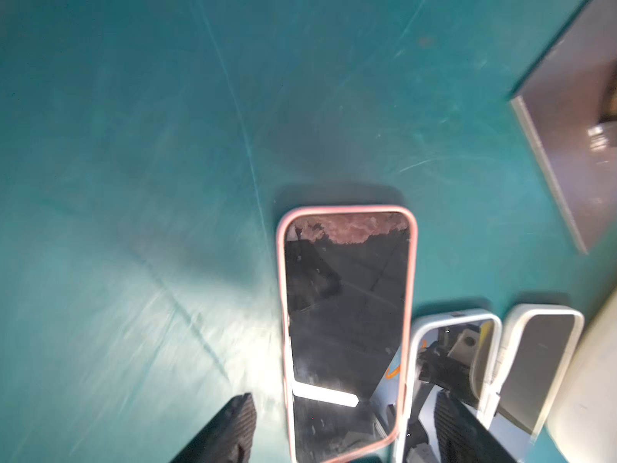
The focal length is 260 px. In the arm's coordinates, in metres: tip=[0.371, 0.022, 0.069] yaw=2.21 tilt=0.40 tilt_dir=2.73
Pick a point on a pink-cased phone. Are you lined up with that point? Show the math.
Pink-cased phone: at (345, 321)
Going straight down, the gripper lands at: (312, 321)
Offset right in the image ≈ 0.019 m
Offset up in the image ≈ -0.004 m
Image right, in the arm's axes = (cos(yaw), sin(yaw)) = (cos(2.21), sin(2.21)) = (-0.597, 0.803)
Image up, in the arm's axes = (-sin(yaw), cos(yaw)) = (-0.803, -0.597)
Move = offset right * image right + offset up * image up = 0.019 * (-0.597, 0.803) + (-0.004) * (-0.803, -0.597) = (-0.008, 0.018) m
Target = tip + move = (0.371, 0.022) + (-0.008, 0.018) = (0.363, 0.040) m
Distance to move = sqrt((-0.008)^2 + 0.018^2) = 0.01970 m
Lined up (within 0.02 m)? 0.01970 < 0.02, so yes
